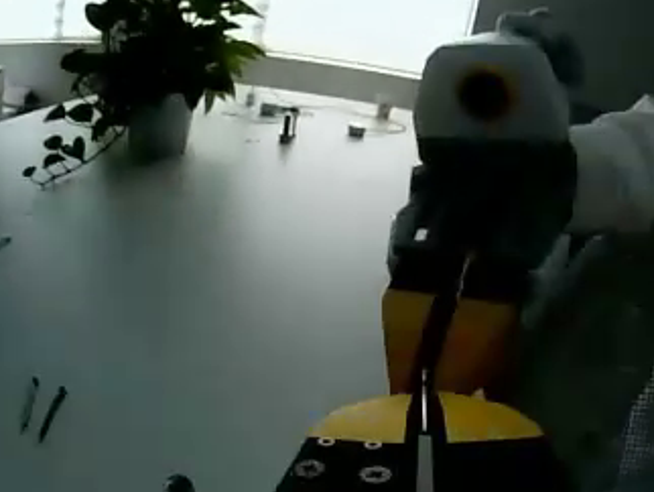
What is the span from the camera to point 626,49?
1.78m

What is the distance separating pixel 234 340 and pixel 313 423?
11.1 centimetres

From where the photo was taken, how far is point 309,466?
8.1 centimetres

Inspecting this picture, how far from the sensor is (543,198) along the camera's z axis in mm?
177

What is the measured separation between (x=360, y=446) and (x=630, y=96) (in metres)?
2.61

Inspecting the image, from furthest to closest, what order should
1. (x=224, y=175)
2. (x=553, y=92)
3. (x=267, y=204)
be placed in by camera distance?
(x=224, y=175)
(x=267, y=204)
(x=553, y=92)

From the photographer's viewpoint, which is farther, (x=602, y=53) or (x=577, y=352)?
(x=602, y=53)

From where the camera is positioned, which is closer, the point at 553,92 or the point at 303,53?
the point at 553,92

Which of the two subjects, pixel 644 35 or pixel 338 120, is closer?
pixel 338 120

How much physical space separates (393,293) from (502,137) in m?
0.09

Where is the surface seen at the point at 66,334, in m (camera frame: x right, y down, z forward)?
(-0.241, 0.083, 0.333)

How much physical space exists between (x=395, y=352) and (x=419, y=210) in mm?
76

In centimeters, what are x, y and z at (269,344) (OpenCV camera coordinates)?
(-5.3, 8.7, 37.2)

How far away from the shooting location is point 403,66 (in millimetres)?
2165

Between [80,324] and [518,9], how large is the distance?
2.36m

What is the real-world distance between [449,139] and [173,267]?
0.36 m

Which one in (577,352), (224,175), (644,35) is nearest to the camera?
(577,352)

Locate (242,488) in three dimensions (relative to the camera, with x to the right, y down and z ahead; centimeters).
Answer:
(-6.0, 15.3, 23.9)

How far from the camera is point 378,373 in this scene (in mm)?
352

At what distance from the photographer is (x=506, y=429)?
90 millimetres

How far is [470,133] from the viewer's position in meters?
0.18

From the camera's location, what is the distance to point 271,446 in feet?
0.90

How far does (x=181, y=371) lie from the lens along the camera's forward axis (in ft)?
1.07
